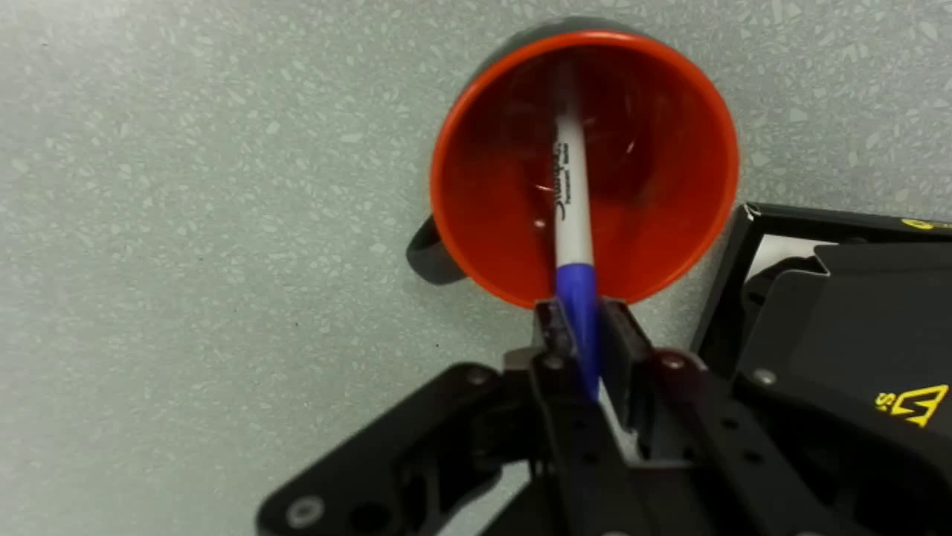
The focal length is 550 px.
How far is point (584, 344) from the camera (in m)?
0.159
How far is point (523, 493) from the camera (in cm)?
9.1
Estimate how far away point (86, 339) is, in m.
0.328
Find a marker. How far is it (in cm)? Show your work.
Location: (575, 224)
Opposite edges: (555, 251), (592, 248)
Size in pixels = sqrt((592 - 555)**2 + (251 - 248)**2) = 37 px
Real size ~ 1.2 cm
Depth = focal length * real size / size in pixels = 550 * 1.2 / 37 = 17.8 cm
